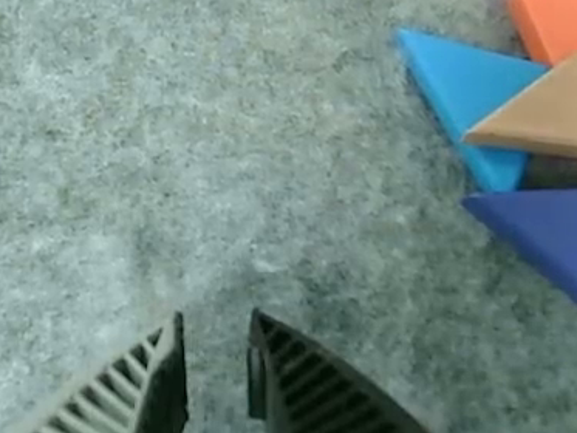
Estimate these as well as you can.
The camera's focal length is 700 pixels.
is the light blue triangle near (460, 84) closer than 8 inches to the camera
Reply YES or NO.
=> YES.
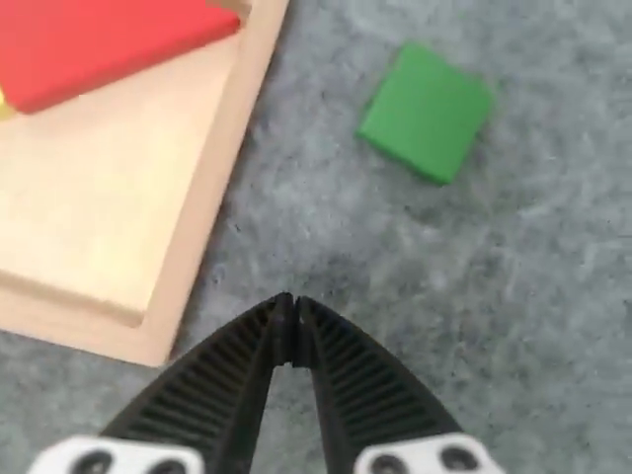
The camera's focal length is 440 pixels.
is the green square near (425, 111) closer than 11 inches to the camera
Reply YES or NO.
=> YES.
